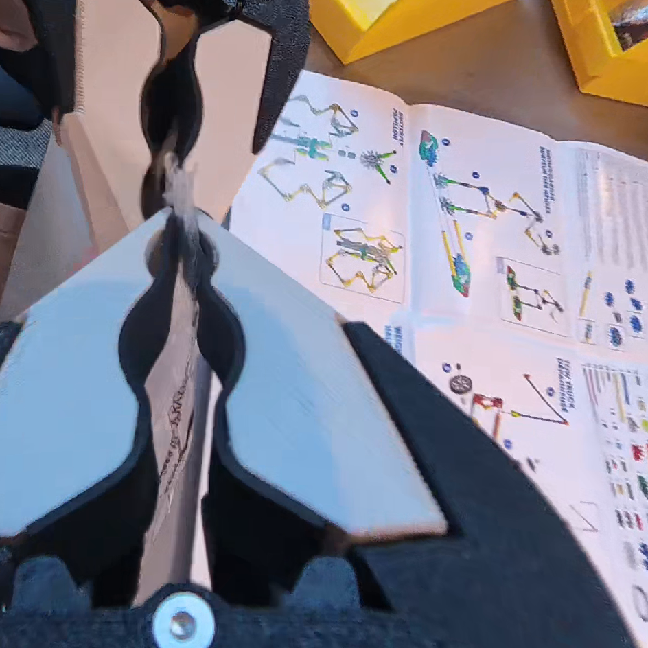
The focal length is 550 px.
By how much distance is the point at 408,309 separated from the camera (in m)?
0.427

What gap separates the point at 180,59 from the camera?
0.159 meters

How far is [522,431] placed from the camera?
1.447 feet

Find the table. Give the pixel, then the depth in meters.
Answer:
[480,52], 0.567 meters

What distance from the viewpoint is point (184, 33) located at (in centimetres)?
17.5

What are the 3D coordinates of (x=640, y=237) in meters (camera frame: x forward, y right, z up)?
(0.554, 0.259, 0.083)

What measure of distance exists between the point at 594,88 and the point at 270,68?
534 mm

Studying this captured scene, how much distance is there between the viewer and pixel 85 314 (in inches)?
3.54

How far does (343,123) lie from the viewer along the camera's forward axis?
445 millimetres

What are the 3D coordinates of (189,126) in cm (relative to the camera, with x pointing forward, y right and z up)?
(15.8, -4.1, 6.1)

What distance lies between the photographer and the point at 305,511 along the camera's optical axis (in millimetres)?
70

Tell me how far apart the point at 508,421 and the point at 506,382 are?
28 millimetres

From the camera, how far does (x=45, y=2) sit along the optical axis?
13.0 centimetres
